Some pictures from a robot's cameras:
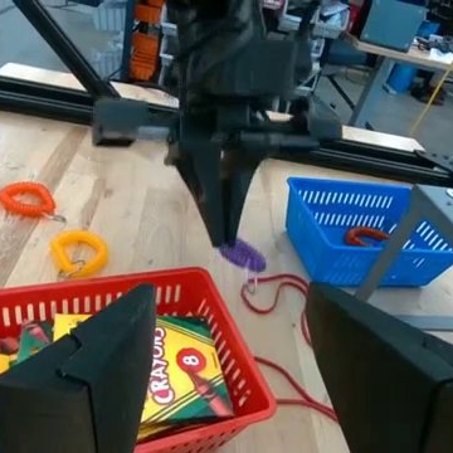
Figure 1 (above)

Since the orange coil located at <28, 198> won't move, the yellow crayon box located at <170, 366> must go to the left in the image to meet it.
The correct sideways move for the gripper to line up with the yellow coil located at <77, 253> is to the left.
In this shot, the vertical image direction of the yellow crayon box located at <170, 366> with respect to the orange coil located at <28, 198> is down.
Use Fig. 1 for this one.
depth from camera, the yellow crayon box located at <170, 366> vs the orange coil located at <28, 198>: closer
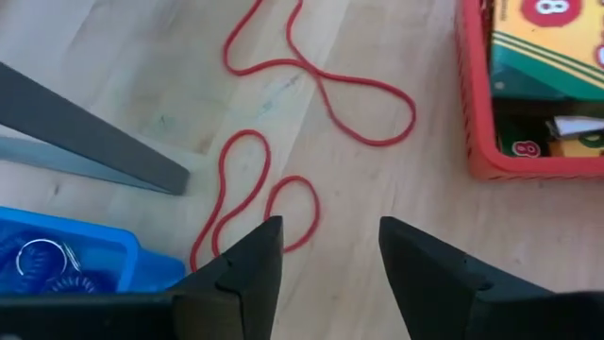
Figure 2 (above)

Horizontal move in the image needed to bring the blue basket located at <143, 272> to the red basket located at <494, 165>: right.
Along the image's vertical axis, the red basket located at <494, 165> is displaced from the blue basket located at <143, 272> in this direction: up.
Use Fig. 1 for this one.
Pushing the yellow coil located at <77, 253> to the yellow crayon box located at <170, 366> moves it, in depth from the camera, closer
